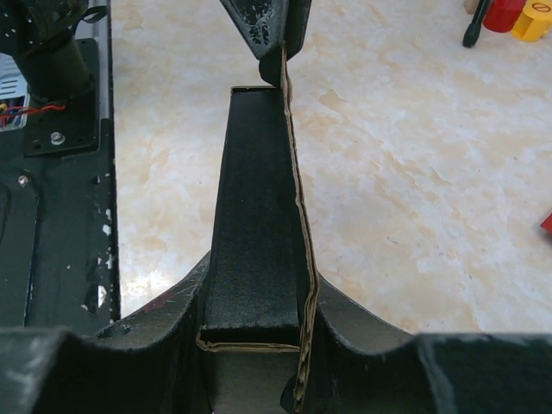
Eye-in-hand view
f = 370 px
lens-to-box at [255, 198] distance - 12.0 cm
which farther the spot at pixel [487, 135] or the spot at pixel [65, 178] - the spot at pixel [487, 135]
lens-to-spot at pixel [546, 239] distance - 33.1 cm
